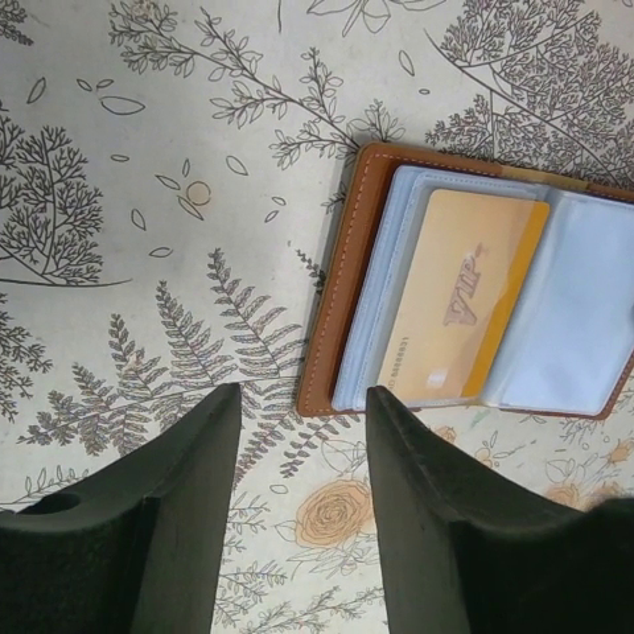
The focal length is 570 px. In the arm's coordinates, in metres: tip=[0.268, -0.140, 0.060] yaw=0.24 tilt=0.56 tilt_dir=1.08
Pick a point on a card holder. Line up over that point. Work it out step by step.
Card holder: pixel (502, 297)
Spot straight below the gripper: (243, 311)
Error right in the picture ≈ 0.099 m
Error up in the picture ≈ -0.006 m (measured in the arm's xy plane; from this camera angle, the point appears above the landing spot)
Picture right, in the arm's axes = (cos(yaw), sin(yaw)) = (cos(0.24), sin(0.24)) = (0.971, 0.238)
Picture up, in the arm's axes = (-sin(yaw), cos(yaw)) = (-0.238, 0.971)
Move = error right * picture right + error up * picture up = 0.099 * (0.971, 0.238) + (-0.006) * (-0.238, 0.971) = (0.098, 0.018) m
Goal = tip + move = (0.268, -0.140) + (0.098, 0.018) = (0.366, -0.122) m
Length of the move = sqrt(0.098^2 + 0.018^2) = 0.100 m
Lined up to begin with (within 0.02 m)? 0.100 >= 0.02, so no
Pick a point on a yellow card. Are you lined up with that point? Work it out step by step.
Yellow card: pixel (462, 297)
Spot straight below the gripper: (243, 311)
Error right in the picture ≈ 0.081 m
Error up in the picture ≈ -0.002 m
Picture right, in the arm's axes = (cos(yaw), sin(yaw)) = (cos(0.24), sin(0.24)) = (0.971, 0.238)
Picture up, in the arm's axes = (-sin(yaw), cos(yaw)) = (-0.238, 0.971)
Move = error right * picture right + error up * picture up = 0.081 * (0.971, 0.238) + (-0.002) * (-0.238, 0.971) = (0.079, 0.017) m
Goal = tip + move = (0.268, -0.140) + (0.079, 0.017) = (0.347, -0.123) m
Length of the move = sqrt(0.079^2 + 0.017^2) = 0.081 m
Lined up (within 0.02 m)? 0.081 >= 0.02, so no
